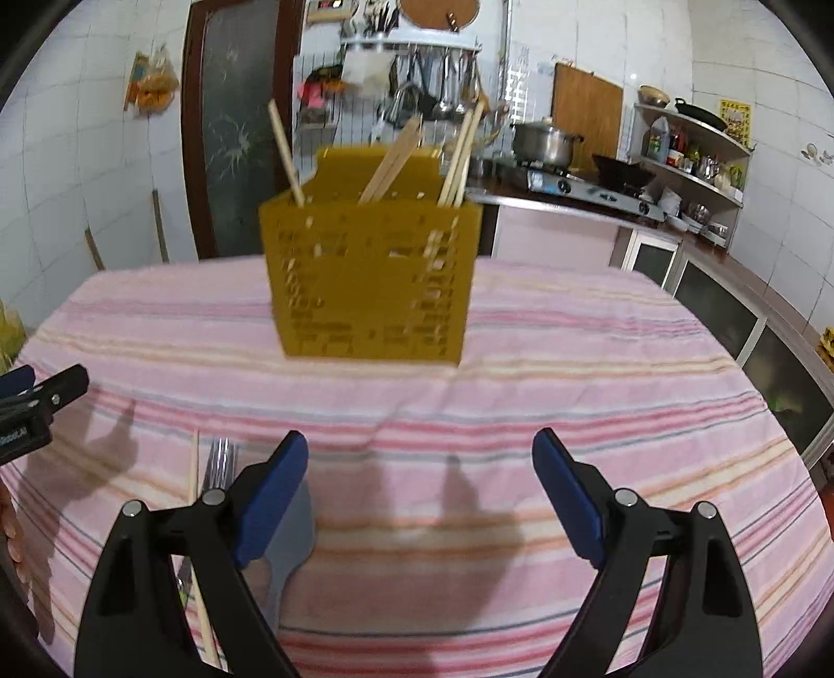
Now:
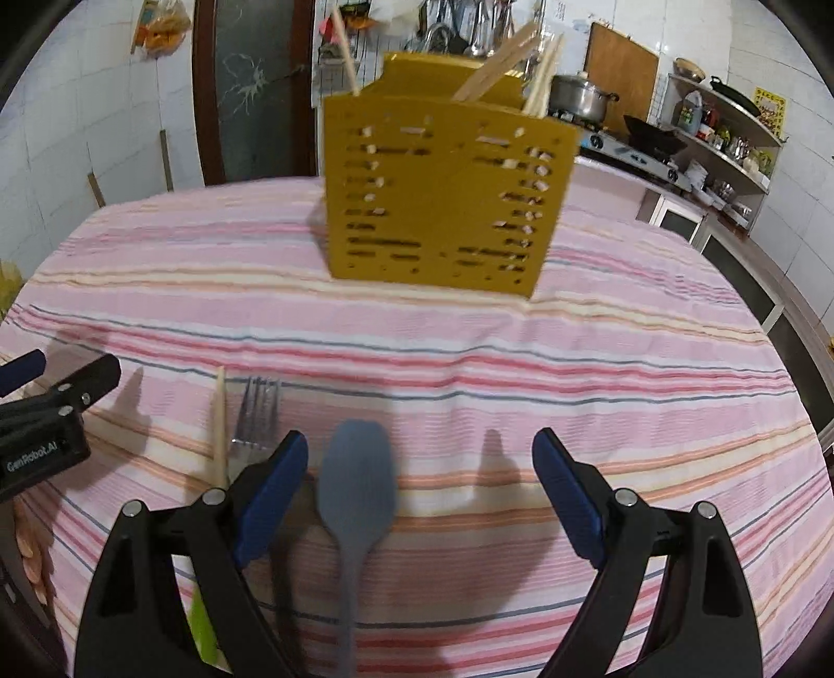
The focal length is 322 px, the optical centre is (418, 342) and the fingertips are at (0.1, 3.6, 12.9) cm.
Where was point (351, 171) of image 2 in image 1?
[287, 270]
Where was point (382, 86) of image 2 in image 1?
[318, 182]
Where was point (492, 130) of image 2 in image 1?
[396, 223]
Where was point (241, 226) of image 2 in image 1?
[216, 304]
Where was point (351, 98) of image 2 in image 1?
[285, 201]
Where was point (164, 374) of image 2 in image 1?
[152, 434]
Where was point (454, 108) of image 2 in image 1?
[360, 209]
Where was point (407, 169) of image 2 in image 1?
[332, 265]
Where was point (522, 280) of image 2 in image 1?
[447, 349]
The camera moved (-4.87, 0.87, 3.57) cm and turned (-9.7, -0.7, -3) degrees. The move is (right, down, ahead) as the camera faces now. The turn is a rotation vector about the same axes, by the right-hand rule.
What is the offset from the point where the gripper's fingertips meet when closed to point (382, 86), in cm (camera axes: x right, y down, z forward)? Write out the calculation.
Match in image 1: (318, 182)
Lens distortion: too large to triangulate
Estimated depth ≈ 18.3 cm
Right of the camera ≈ -2.6 cm
Down from the camera ≈ -19.1 cm
Offset = (right, down, depth) - fingertips = (-2.6, -19.1, 18.3) - (0.1, 3.6, 12.9) = (-2.7, -22.7, 5.4) cm
Would the fingertips close on that exact spot? no
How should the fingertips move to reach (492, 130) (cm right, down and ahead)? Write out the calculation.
Match in image 1: (396, 223)
Lens distortion: too large to triangulate
Estimated depth ≈ 14.8 cm
Right of the camera ≈ 4.1 cm
Down from the camera ≈ -11.8 cm
Offset = (right, down, depth) - fingertips = (4.1, -11.8, 14.8) - (0.1, 3.6, 12.9) = (4.0, -15.4, 1.9) cm
Would the fingertips close on that exact spot? no
